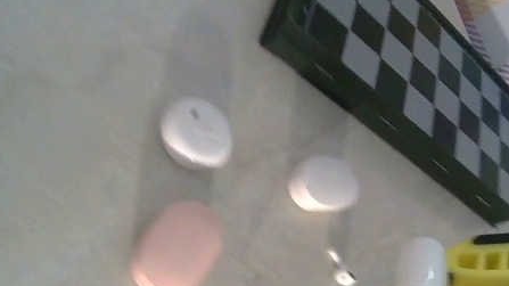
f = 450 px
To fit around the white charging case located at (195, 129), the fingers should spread 0.046 meters.
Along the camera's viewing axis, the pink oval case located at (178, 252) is 0.255 meters out.
